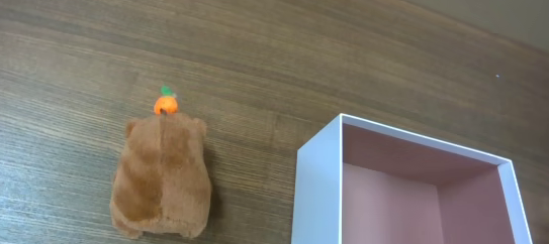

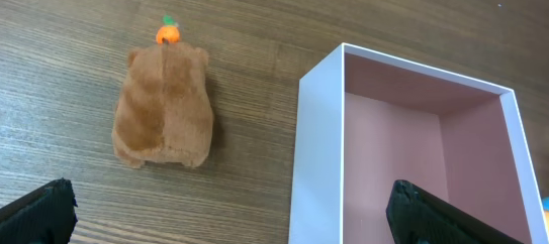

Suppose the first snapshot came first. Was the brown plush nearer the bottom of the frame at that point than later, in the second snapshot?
Yes
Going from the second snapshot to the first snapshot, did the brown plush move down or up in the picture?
Down
